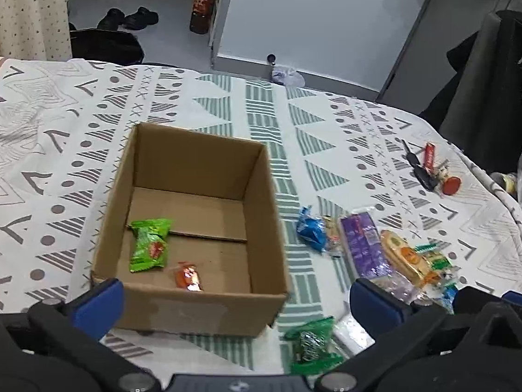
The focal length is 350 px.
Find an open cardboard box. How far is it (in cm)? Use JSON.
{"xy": [270, 214], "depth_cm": 34.1}
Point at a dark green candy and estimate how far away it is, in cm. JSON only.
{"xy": [309, 346], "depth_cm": 31.7}
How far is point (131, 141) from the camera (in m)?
0.36
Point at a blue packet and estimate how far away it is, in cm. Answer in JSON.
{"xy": [311, 230], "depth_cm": 42.7}
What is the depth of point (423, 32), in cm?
141.4
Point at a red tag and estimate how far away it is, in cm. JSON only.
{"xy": [430, 167], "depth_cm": 61.4}
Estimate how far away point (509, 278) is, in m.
0.45
